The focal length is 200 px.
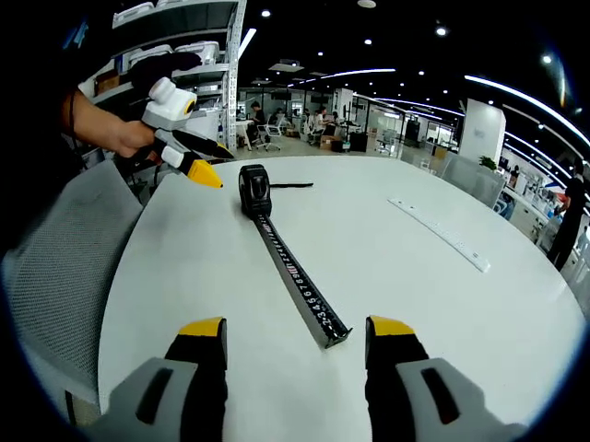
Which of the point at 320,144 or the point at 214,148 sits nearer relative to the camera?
the point at 214,148

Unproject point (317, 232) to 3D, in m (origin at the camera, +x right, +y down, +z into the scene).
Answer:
(0.032, 0.008, 0.318)

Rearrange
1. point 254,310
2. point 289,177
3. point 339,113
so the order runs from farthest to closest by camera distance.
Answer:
point 339,113, point 289,177, point 254,310

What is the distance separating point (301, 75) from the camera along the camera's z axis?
4883 millimetres

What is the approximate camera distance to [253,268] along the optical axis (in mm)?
242

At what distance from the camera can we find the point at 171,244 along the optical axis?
26.5cm

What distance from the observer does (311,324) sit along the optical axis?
176 millimetres

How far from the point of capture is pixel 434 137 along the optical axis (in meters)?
4.50

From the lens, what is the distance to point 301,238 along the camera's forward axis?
0.30m

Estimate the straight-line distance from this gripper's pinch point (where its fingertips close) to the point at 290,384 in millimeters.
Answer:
72

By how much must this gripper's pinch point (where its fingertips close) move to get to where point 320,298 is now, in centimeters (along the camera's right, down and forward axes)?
(1.9, 1.1, 6.6)

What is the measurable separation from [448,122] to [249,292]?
24.238 feet

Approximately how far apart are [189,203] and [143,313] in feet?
0.92

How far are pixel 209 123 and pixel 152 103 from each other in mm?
1091

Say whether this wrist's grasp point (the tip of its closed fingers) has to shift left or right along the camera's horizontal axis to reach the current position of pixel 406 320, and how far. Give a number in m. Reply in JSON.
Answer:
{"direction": "right", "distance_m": 0.119}

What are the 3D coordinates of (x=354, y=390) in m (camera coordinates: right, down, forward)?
(0.049, 0.142, 0.120)

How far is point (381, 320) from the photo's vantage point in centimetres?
9.4

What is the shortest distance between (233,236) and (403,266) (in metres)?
0.27

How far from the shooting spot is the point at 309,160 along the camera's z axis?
0.71 meters

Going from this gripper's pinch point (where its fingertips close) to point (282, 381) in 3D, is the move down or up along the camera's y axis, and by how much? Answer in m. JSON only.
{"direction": "down", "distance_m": 0.070}

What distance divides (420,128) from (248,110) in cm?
546.6

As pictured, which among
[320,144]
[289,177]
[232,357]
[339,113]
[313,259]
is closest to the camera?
[232,357]

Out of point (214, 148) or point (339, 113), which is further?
point (339, 113)

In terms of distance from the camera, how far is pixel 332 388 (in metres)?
0.12

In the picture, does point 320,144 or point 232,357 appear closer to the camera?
point 232,357

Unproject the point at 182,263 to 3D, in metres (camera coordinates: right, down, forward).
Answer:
(-0.162, 0.050, 0.234)

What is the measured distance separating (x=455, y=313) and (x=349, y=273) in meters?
0.17
